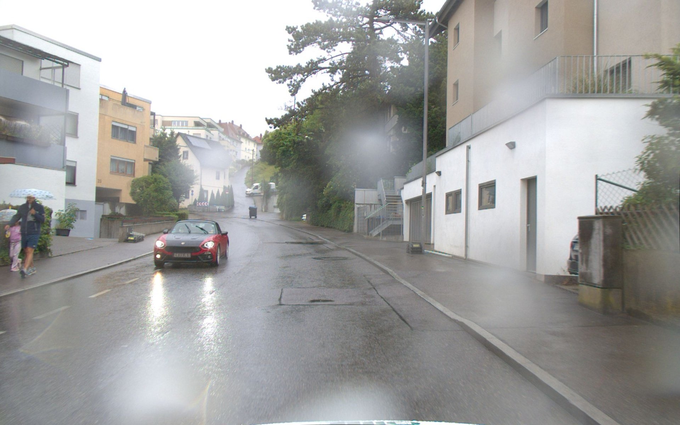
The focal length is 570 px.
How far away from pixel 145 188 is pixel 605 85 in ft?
110

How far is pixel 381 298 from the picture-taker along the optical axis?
10394 millimetres

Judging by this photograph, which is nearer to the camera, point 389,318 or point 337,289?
point 389,318

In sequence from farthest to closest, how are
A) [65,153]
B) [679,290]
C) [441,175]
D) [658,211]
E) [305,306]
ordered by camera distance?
[65,153]
[441,175]
[305,306]
[658,211]
[679,290]

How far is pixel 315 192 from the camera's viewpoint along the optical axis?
1930 inches

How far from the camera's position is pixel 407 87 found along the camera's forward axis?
1462 inches

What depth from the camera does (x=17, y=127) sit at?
26194 millimetres

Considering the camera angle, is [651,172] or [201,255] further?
[201,255]

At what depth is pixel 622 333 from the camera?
6.89 m

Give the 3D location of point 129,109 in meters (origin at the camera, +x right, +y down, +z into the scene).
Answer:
(-18.56, -8.15, 49.14)

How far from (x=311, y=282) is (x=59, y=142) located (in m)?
21.1

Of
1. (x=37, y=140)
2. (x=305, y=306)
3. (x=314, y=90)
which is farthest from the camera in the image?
(x=314, y=90)

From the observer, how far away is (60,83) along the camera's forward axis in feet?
107

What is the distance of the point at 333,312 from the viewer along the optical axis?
873 centimetres

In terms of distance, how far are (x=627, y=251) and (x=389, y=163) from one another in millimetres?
38450

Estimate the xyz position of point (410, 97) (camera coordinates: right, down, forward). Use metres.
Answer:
(4.47, -7.33, 39.62)

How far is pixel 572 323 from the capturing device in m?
7.50

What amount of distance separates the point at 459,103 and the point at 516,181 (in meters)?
15.6

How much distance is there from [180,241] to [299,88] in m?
30.6

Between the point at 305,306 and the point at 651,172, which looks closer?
the point at 651,172

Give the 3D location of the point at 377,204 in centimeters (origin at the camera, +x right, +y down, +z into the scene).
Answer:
(213, -28, 3822)

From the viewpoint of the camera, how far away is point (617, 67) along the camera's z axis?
55.3 ft

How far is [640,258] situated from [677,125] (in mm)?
1861
